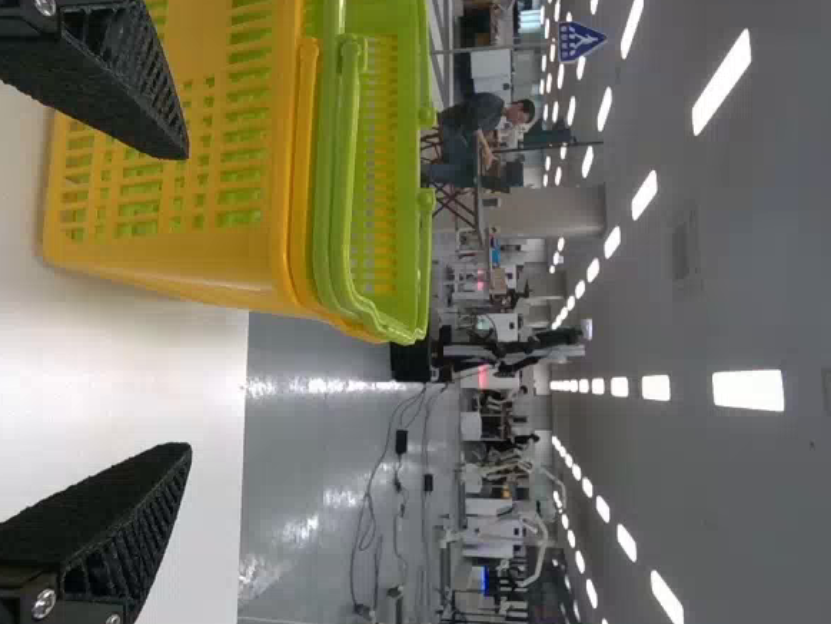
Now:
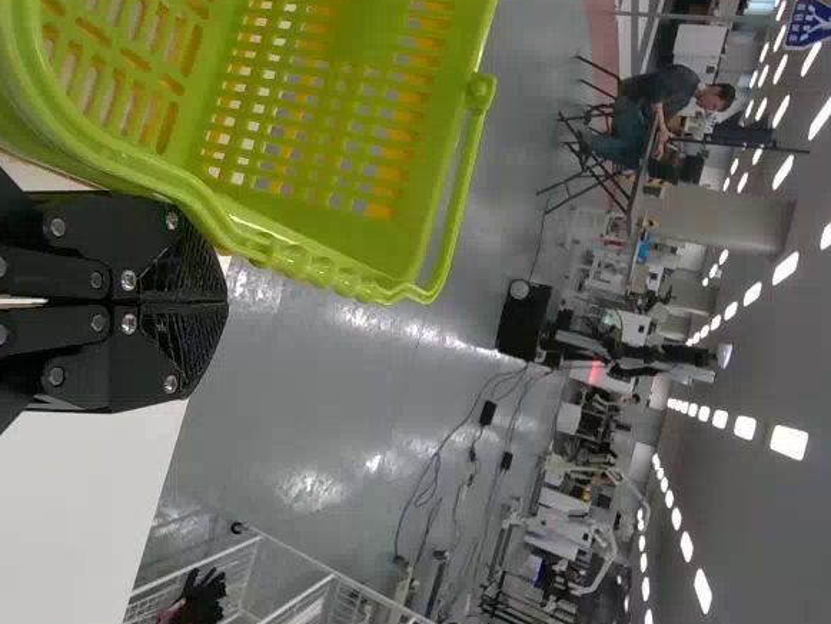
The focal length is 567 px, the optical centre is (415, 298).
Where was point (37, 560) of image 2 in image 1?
[182, 617]
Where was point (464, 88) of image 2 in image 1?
[417, 199]
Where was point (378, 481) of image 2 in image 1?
[322, 536]
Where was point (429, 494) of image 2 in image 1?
[370, 535]
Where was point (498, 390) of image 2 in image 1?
[405, 417]
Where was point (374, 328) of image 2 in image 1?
[284, 390]
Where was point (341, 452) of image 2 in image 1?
[283, 518]
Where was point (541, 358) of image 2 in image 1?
[436, 376]
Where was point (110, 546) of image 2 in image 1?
[218, 598]
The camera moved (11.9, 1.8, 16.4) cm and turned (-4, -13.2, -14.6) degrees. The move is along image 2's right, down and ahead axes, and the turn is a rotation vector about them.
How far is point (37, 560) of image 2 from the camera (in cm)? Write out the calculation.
Match in image 1: (182, 617)
Lens distortion: small
Without the rotation = (182, 617) rotated by (4, 13.2, 14.6) degrees = (268, 500)
Parallax in x = 268 - 37 = 231 px
Pixels from centre = 268 - 415 = -147 px
Depth = (focal length * move right - pixels from centre * move ahead) / parallax = (567 * 11.9 - (-147) * 16.4) / 231 = (6747.3 - (-2410.8)) / 231 = 9158.1 / 231 = 39.6 cm
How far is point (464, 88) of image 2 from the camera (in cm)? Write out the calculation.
Match in image 1: (417, 199)
Lens distortion: small
Without the rotation = (417, 199) rotated by (4, 13.2, 14.6) degrees = (582, 175)
Parallax in x = 582 - 464 = 118 px
Pixels from centre = 582 - 415 = 167 px
Depth = (focal length * move right - pixels from centre * move ahead) / parallax = (567 * 11.9 - 167 * 16.4) / 118 = (6747.3 - 2738.8) / 118 = 4008.5 / 118 = 34.0 cm
